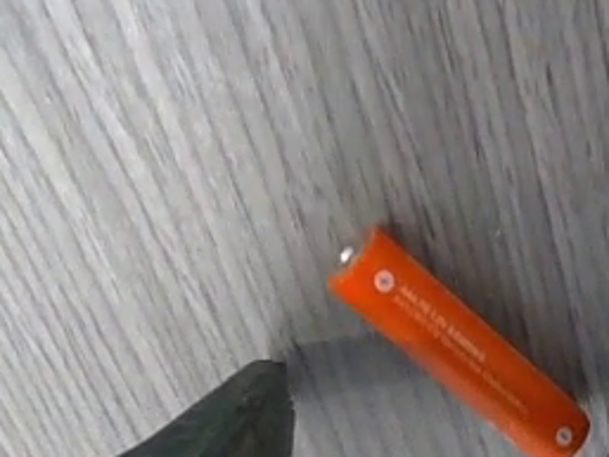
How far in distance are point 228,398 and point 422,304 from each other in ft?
0.095

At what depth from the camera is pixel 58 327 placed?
0.520 feet

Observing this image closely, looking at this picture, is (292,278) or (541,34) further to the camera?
(292,278)

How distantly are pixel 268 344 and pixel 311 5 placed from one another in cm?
5.1

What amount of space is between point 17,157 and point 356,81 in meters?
0.048

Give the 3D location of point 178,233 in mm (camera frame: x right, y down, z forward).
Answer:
(-17, 1, 146)

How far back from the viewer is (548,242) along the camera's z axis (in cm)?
13.5

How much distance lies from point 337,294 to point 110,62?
0.043 metres

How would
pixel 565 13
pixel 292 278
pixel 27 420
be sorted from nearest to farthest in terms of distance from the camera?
pixel 565 13 < pixel 292 278 < pixel 27 420

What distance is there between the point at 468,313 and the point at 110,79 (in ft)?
0.183

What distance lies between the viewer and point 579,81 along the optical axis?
0.405 feet

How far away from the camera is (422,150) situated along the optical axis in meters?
0.132

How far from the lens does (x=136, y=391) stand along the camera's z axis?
16.1 cm

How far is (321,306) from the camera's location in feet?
0.483

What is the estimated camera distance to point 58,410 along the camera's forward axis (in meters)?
0.167

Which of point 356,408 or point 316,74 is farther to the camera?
point 356,408

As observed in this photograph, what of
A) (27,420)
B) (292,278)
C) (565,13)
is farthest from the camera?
(27,420)

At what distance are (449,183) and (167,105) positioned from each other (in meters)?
0.038

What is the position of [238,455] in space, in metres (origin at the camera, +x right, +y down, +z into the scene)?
(-0.007, 0.025, 0.112)

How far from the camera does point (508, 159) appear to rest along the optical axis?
130 mm

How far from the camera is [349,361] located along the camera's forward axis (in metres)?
0.151

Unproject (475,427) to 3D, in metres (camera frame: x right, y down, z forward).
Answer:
(0.026, 0.030, 0.152)
